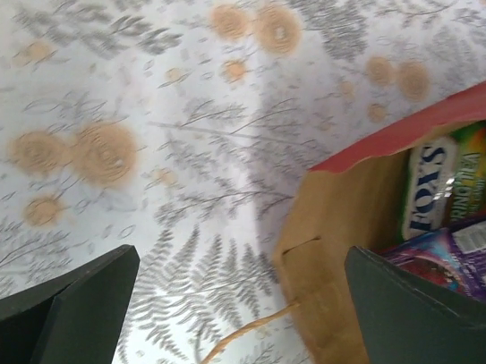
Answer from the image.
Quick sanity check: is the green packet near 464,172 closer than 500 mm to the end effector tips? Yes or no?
yes
